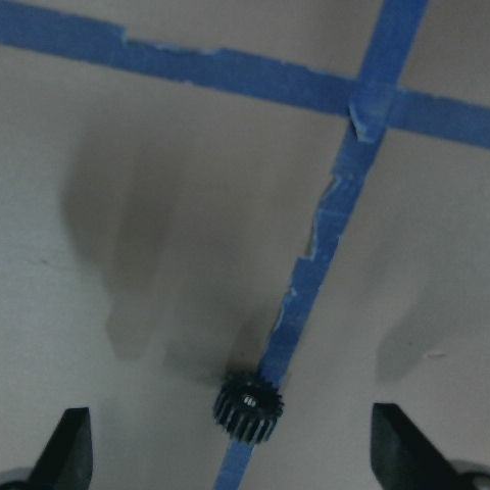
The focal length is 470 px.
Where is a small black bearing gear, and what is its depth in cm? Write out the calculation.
Position in the image: (248, 405)
Endpoints: (232, 438), (262, 378)
Size in pixels = √((262 - 232)² + (438 - 378)²) = 67 px
Actual size ≈ 2.2 cm
Depth = focal length · actual size / size in pixels = 470 · 2.2 / 67 = 15.4 cm
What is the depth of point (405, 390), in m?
0.169
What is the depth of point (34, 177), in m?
0.132
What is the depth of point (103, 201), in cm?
13.5
